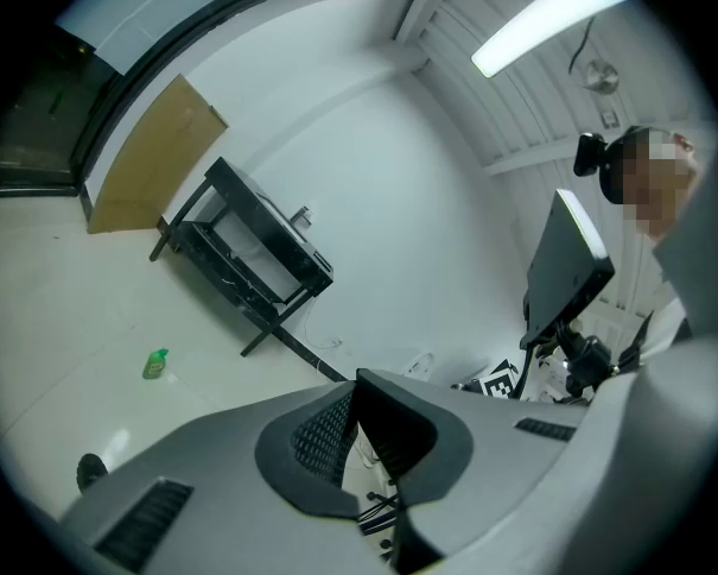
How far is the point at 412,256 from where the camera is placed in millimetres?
1554

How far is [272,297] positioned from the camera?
1285 millimetres

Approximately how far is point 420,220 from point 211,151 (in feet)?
5.710

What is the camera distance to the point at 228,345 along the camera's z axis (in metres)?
1.029

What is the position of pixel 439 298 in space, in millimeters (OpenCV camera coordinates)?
(818, 115, 1730)

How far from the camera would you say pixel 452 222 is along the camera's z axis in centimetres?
152.6

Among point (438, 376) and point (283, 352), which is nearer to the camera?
point (283, 352)

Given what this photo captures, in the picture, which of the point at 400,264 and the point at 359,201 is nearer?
the point at 359,201

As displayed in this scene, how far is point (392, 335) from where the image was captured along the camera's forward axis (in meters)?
1.757

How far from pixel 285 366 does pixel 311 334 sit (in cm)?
37.0

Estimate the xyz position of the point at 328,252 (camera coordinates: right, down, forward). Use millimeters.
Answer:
(-250, -285, 1430)

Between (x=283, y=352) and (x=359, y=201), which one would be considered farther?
(x=283, y=352)

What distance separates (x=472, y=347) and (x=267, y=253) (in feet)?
8.355

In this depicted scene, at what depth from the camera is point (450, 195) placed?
1449 mm

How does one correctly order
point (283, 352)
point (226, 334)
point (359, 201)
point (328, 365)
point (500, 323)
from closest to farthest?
point (226, 334)
point (359, 201)
point (283, 352)
point (328, 365)
point (500, 323)

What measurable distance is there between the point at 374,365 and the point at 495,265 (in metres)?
1.756

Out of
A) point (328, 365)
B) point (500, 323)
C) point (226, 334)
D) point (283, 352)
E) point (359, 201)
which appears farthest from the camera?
point (500, 323)

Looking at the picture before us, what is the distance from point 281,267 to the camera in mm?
1393

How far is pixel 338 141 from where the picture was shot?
119.0 centimetres

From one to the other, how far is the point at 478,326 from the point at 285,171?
8.457ft

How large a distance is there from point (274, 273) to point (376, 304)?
92.8 centimetres

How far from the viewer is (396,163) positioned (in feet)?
4.285

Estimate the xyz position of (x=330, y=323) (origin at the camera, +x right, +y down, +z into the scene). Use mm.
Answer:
(-260, 332, 1609)
